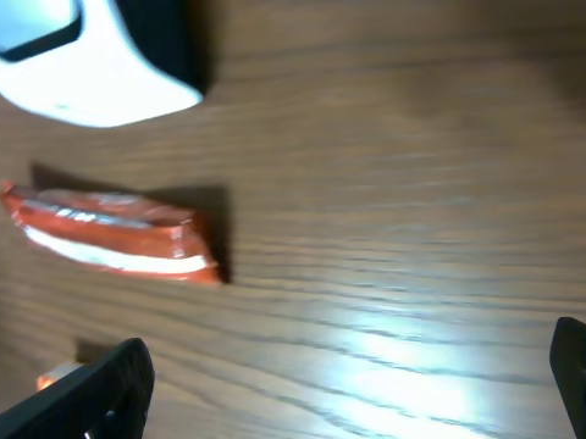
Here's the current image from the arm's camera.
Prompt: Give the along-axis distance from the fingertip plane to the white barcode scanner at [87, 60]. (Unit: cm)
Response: 10.3 cm

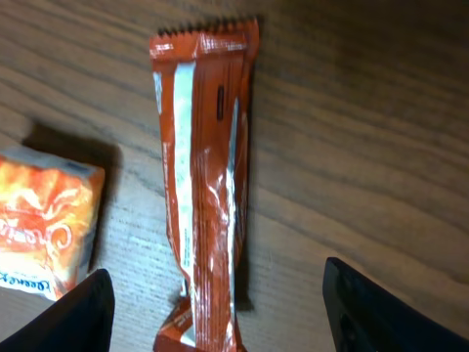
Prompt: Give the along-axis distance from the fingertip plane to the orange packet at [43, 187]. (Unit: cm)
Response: 5.8 cm

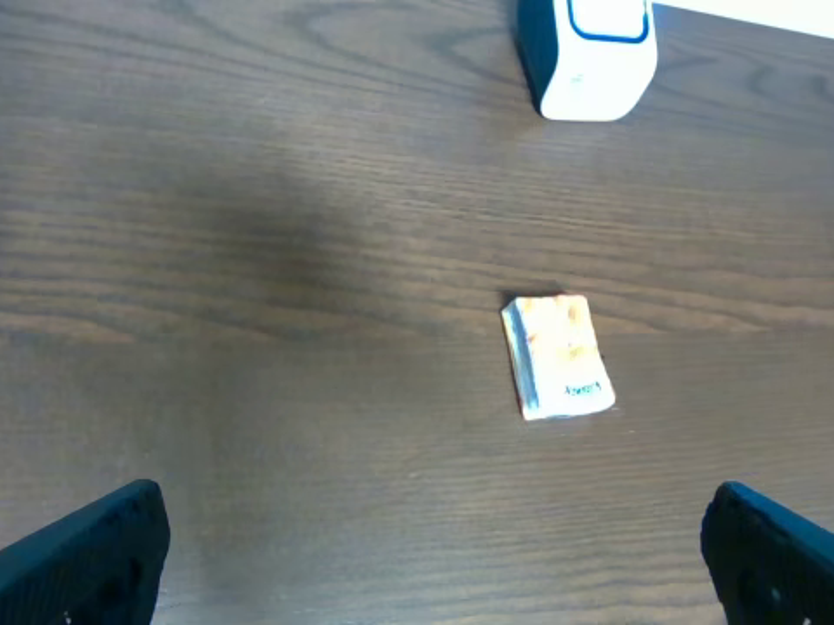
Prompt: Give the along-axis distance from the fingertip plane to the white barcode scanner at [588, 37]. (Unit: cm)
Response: 38.2 cm

